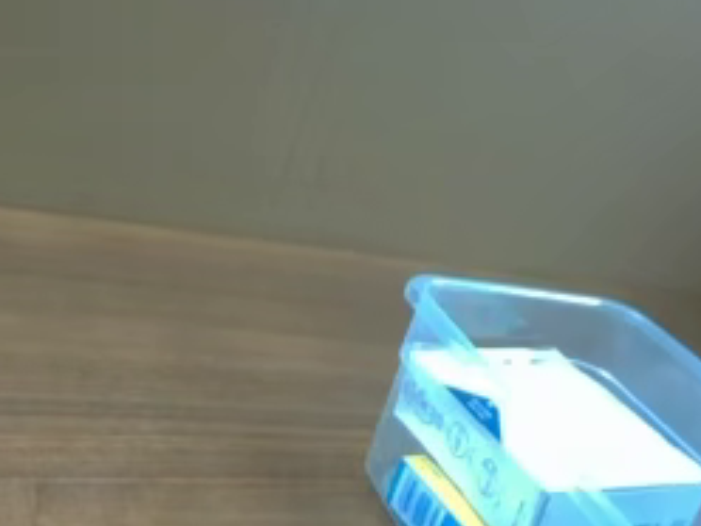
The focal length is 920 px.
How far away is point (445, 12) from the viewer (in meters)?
0.65

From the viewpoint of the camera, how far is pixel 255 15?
0.60 metres

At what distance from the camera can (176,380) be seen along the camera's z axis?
46.7cm

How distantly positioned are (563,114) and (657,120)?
0.08 m

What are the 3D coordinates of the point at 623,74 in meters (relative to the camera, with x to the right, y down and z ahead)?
(0.193, -0.136, 0.728)

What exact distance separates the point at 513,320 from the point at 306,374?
0.12m

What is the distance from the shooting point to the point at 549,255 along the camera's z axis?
788 mm

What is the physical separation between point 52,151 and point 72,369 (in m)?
0.20

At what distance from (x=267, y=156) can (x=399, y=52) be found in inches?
4.45

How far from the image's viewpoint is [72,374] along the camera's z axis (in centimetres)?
43.8

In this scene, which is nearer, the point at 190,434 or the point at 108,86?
the point at 190,434

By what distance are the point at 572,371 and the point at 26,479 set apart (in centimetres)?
24.8

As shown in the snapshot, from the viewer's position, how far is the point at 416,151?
2.271 feet

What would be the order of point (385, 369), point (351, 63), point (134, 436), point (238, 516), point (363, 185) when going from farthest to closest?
point (363, 185)
point (351, 63)
point (385, 369)
point (134, 436)
point (238, 516)

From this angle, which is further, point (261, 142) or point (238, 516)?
point (261, 142)

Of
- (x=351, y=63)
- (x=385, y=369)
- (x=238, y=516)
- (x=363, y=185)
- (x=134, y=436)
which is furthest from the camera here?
(x=363, y=185)

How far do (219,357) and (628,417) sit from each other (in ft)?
0.69

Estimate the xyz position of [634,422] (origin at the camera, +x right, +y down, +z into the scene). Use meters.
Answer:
(0.117, 0.068, 0.412)

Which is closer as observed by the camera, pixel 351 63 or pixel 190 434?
pixel 190 434

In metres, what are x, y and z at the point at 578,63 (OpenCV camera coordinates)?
(0.157, -0.141, 0.708)

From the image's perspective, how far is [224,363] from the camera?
49.9cm

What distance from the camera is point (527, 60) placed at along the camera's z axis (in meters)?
0.69

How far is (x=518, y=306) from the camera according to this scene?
44.9 centimetres
